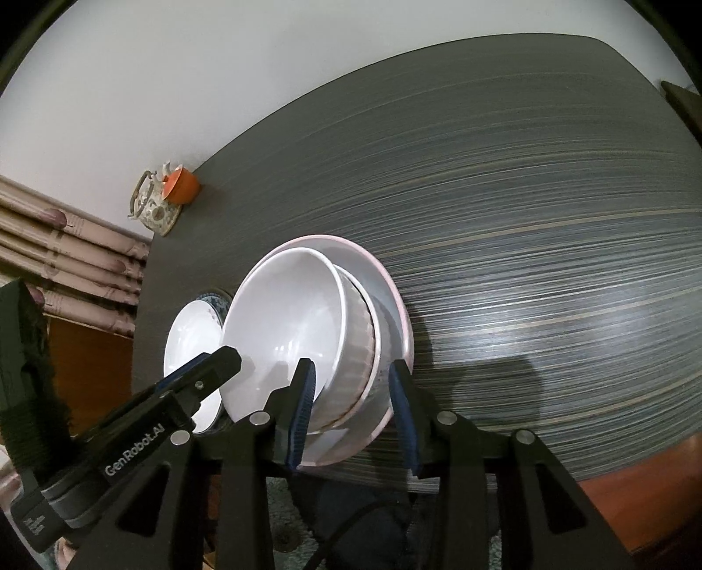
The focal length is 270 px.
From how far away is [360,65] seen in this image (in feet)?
1.083

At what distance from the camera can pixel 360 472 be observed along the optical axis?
0.187 meters

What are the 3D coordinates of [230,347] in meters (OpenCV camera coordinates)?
(-0.077, 0.033, 0.155)

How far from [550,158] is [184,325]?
46.2cm

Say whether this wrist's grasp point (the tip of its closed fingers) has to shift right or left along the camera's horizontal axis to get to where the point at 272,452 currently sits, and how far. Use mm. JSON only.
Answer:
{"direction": "left", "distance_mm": 26}

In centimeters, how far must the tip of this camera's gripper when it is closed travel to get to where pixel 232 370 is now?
7.8

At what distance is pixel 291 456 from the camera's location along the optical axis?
0.227 ft

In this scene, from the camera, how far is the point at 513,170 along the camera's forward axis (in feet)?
0.611

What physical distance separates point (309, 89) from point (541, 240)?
0.453 metres

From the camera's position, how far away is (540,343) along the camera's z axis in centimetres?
15.0

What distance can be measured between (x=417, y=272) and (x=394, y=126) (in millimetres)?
185

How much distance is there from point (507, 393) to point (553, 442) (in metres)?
0.054

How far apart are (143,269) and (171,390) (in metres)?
1.071

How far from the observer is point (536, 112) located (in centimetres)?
18.1

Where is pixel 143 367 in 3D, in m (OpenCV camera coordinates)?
(-0.456, 0.155, 0.439)

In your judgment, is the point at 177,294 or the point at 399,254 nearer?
the point at 399,254

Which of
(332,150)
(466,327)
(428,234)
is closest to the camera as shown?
(466,327)

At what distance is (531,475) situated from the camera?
0.048 meters

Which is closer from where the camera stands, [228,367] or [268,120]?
[228,367]

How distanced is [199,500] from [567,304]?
222 millimetres

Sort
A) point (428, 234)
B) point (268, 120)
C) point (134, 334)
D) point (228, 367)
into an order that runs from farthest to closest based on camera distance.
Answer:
point (134, 334), point (268, 120), point (428, 234), point (228, 367)

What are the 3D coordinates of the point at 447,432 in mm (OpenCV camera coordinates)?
(29, 41, 71)

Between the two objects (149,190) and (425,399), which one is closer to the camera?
(425,399)

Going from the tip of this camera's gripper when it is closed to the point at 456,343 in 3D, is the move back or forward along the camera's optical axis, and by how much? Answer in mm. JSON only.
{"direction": "forward", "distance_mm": 50}

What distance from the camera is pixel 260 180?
358mm

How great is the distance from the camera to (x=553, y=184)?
165 millimetres

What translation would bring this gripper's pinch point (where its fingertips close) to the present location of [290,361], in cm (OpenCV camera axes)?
(-4.3, 0.7, 4.3)
